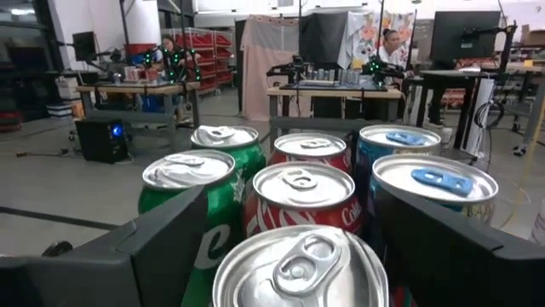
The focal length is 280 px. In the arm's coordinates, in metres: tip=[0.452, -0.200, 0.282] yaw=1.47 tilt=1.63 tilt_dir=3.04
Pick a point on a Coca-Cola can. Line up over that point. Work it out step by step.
Coca-Cola can: pixel (303, 192)
Where the gripper would land: (297, 218)
Error right in the image ≈ 0.005 m
Error up in the image ≈ 0.028 m
Image right, in the arm's axes = (cos(yaw), sin(yaw)) = (cos(1.47), sin(1.47)) = (0.101, 0.995)
Image up, in the arm's axes = (-sin(yaw), cos(yaw)) = (-0.995, 0.101)
Move = error right * image right + error up * image up = 0.005 * (0.101, 0.995) + 0.028 * (-0.995, 0.101) = (-0.027, 0.008) m
Goal = tip + move = (0.452, -0.200) + (-0.027, 0.008) = (0.425, -0.192) m
Length of the move = sqrt((-0.027)^2 + 0.008^2) = 0.028 m
Lined up before moving (within 0.02 m)? 0.028 >= 0.02, so no
